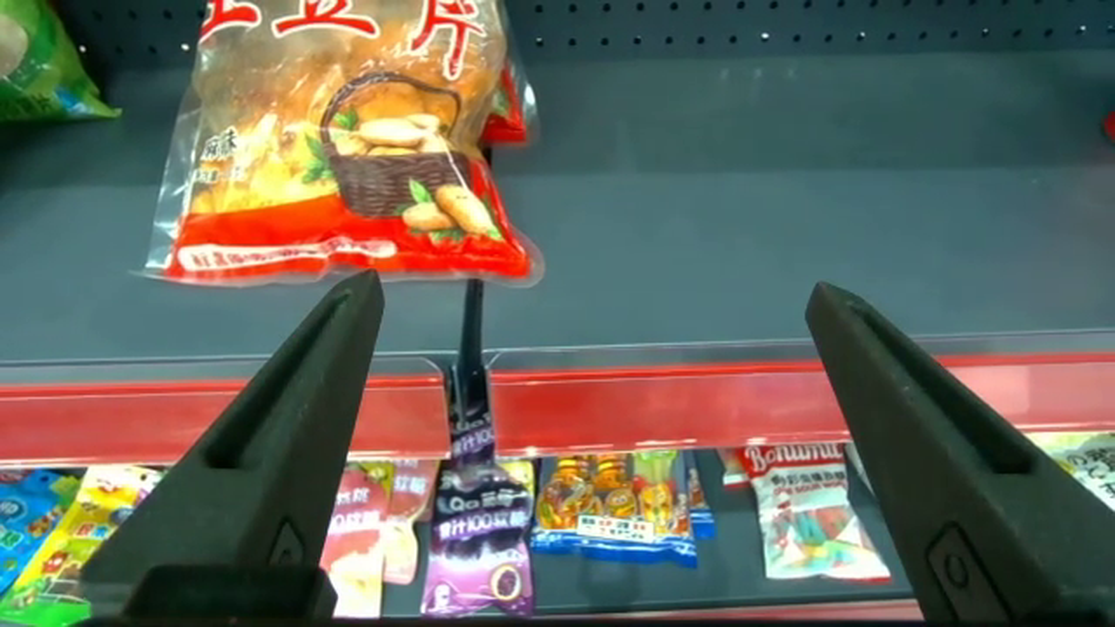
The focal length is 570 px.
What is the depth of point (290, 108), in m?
0.255
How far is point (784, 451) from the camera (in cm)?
62.1
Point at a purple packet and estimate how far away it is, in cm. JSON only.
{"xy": [478, 573], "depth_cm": 56.8}
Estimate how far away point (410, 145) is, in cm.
25.2
